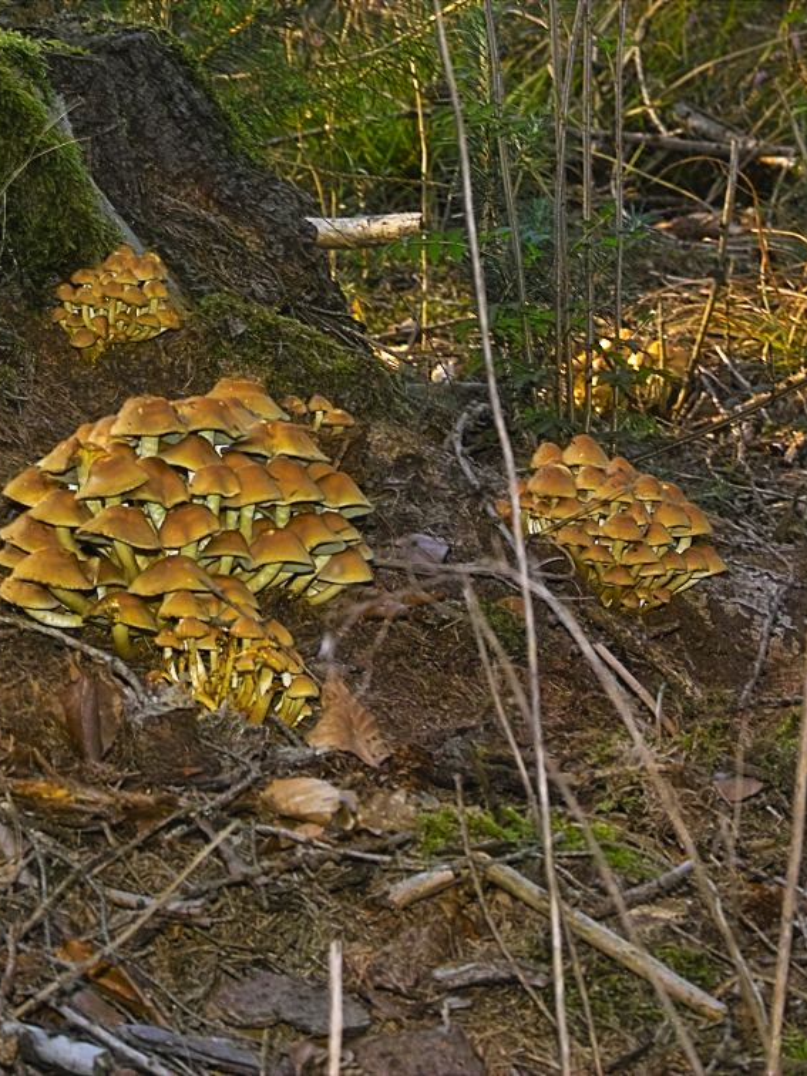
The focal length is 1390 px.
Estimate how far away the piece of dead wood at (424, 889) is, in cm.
242.2
